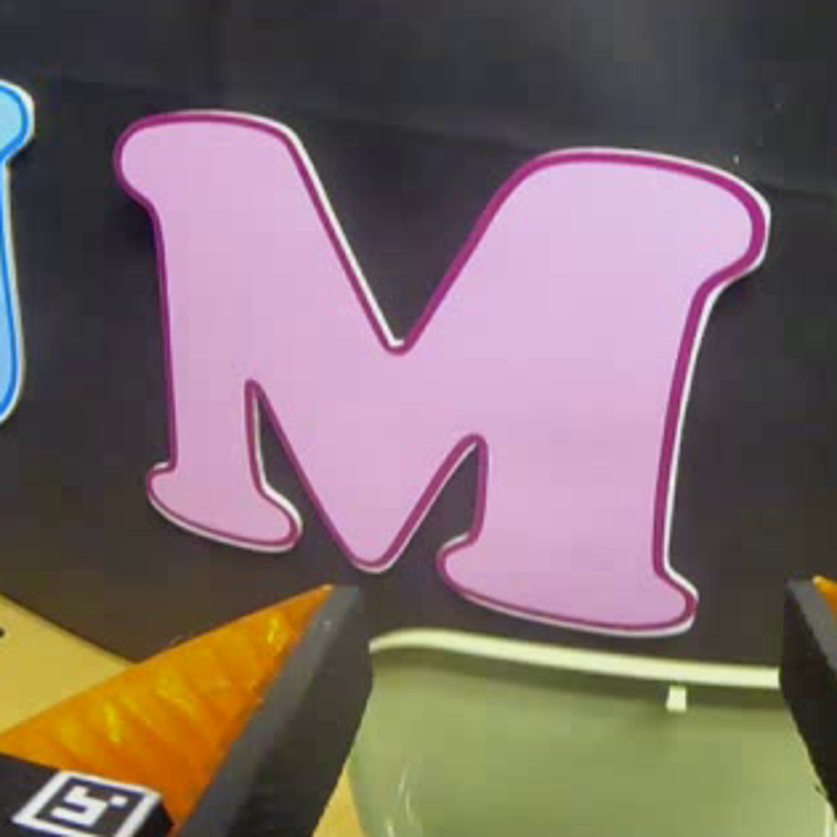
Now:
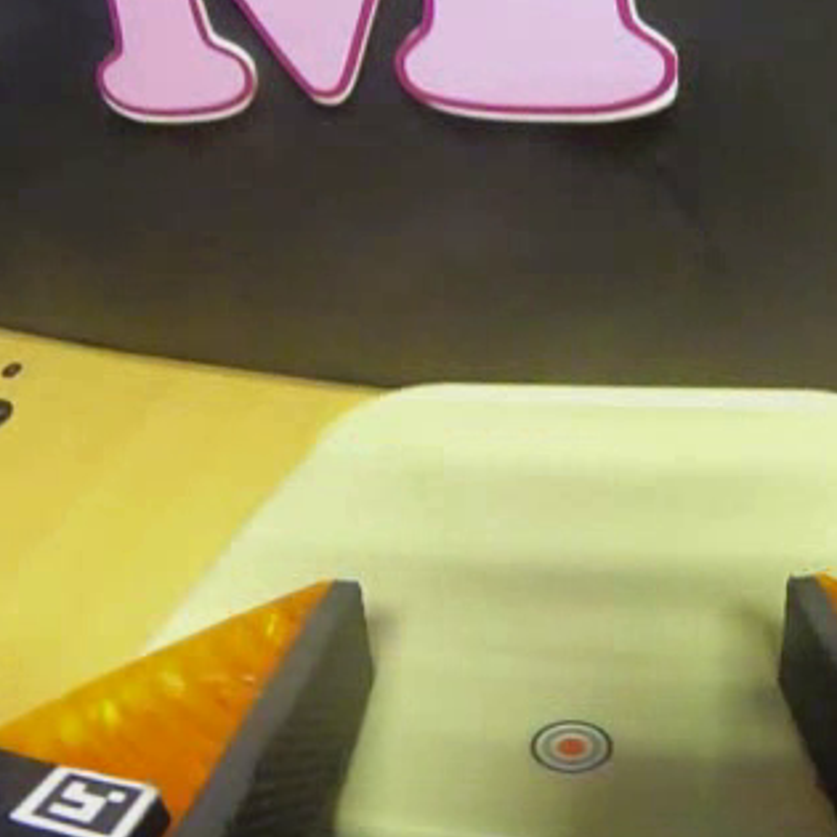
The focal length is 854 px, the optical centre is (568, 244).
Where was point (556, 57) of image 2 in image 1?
[588, 586]
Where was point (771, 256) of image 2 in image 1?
hidden
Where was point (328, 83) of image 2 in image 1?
[369, 556]
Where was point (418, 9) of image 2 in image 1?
[467, 521]
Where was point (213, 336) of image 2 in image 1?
hidden
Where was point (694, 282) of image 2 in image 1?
hidden
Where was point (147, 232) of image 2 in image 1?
[161, 604]
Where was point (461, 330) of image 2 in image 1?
hidden
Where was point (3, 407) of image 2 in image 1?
out of view
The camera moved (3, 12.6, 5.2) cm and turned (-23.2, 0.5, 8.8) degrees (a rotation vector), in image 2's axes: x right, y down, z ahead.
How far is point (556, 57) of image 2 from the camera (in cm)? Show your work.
In image 1: (588, 586)
Lens distortion: too large to triangulate
Depth by eye ≈ 42.9 cm
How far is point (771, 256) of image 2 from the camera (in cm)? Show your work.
In image 1: hidden, so can't triangulate
Depth by eye ≈ 50.0 cm
